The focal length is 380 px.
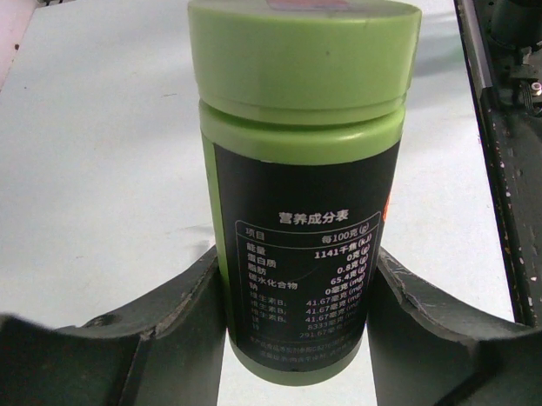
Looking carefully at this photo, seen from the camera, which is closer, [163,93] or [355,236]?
[355,236]

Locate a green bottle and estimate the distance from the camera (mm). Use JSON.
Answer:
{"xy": [304, 169], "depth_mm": 76}

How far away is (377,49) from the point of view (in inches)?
2.56

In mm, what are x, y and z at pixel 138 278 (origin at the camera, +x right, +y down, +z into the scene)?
(-146, 84, 431)

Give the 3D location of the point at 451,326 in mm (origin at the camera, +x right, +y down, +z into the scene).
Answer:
(33, 22, 65)

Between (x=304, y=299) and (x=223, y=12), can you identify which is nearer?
(x=223, y=12)

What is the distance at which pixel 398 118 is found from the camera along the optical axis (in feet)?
0.26

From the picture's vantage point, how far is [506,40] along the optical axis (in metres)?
0.39

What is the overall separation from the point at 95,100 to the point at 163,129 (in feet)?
0.47

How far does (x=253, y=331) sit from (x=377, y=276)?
4.0 cm

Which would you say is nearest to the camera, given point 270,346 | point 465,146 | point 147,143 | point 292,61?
point 292,61

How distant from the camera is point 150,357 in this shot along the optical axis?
0.211 ft

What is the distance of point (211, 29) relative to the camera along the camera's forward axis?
0.07m

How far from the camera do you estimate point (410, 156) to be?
39.5 cm

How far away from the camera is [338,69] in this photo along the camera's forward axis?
0.214ft

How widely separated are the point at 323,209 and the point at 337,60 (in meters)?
0.03

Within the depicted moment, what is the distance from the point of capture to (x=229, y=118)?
0.08 meters

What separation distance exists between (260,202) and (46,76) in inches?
27.15
